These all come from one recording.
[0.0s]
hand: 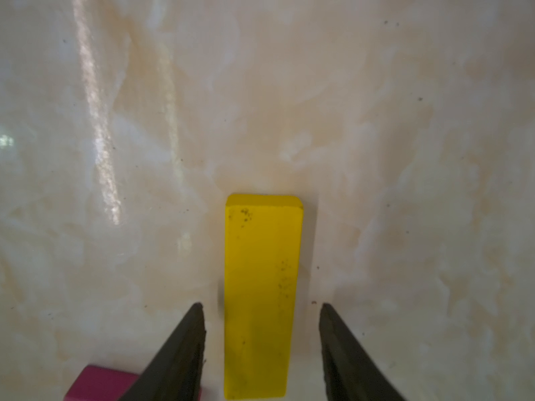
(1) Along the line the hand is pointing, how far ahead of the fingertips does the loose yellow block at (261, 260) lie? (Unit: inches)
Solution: ~0.3 in
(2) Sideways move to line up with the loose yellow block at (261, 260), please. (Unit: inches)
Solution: left 0.1 in
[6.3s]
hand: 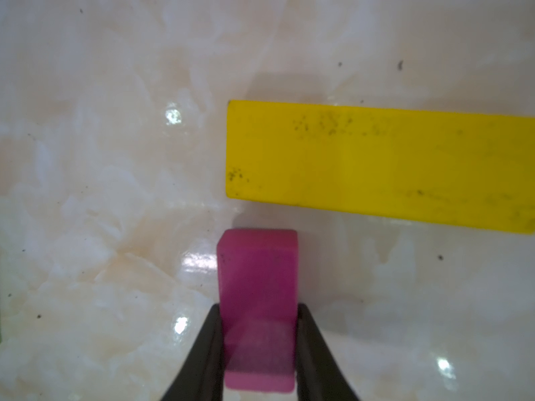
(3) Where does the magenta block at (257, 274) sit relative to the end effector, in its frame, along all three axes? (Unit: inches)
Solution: left 0.2 in / up 1.2 in / back 0.2 in
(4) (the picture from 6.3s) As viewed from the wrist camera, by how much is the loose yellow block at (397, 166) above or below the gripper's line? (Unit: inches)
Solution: up 2.6 in
